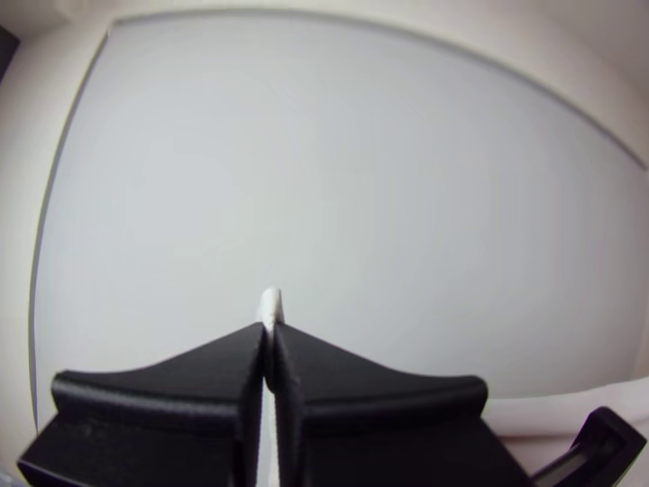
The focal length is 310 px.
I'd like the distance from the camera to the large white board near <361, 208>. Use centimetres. 57.1 centimeters
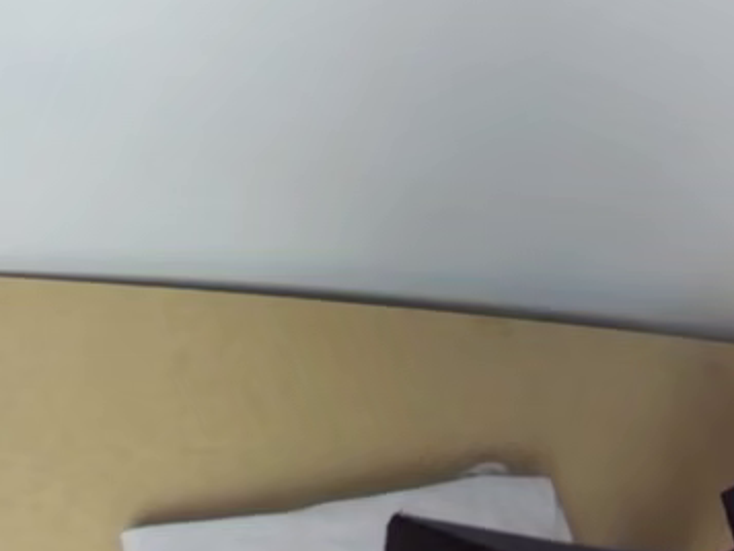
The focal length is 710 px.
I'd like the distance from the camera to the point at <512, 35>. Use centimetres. 45.9 centimeters
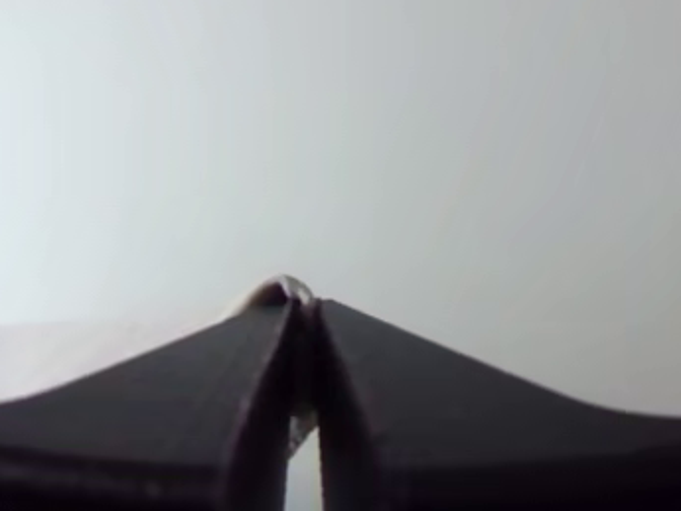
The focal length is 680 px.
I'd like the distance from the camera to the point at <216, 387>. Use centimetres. 6.3 centimeters
